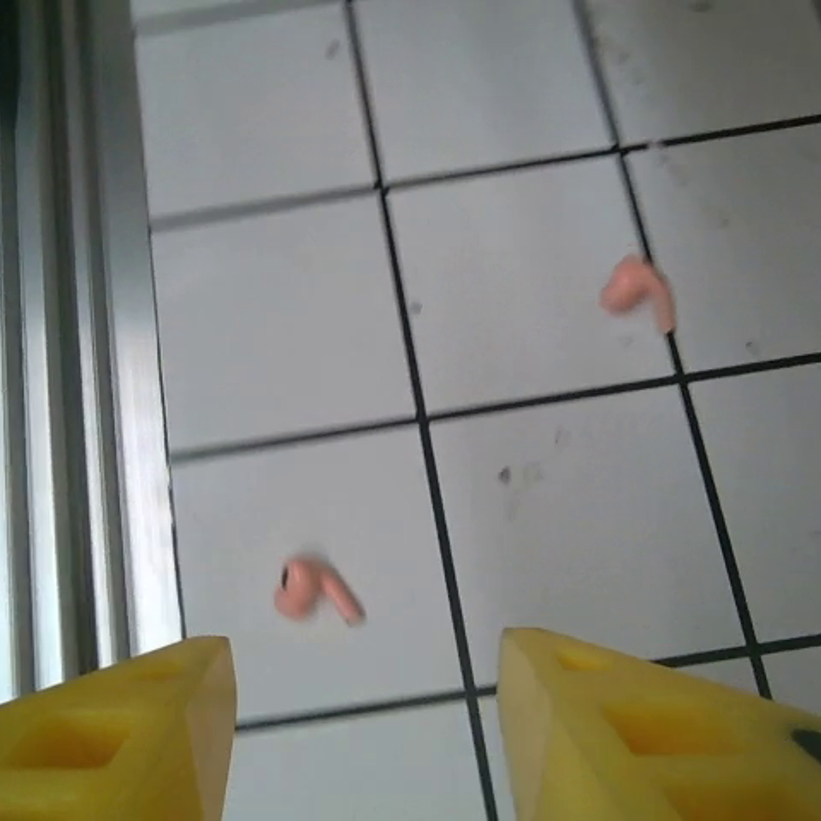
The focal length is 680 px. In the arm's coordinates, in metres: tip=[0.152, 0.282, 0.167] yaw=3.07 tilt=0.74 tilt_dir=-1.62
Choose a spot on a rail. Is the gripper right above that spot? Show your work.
Rail: at (59, 342)
Where the gripper would land: (373, 629)
Gap right in the picture ≈ -0.125 m
Gap up in the picture ≈ 0.114 m
Picture right, in the arm's axes = (cos(yaw), sin(yaw)) = (cos(3.07), sin(3.07)) = (-0.997, 0.072)
Picture up, in the arm's axes = (-sin(yaw), cos(yaw)) = (-0.072, -0.997)
Move = gap right × picture right + gap up × picture up = -0.125 × (-0.997, 0.072) + 0.114 × (-0.072, -0.997) = (0.116, -0.123) m
Target = tip + move = (0.152, 0.282) + (0.116, -0.123) = (0.268, 0.159) m
Distance to move = √(0.116² + (-0.123)²) = 0.169 m
Lined up (within 0.02 m)? 0.169 ≥ 0.02, so no
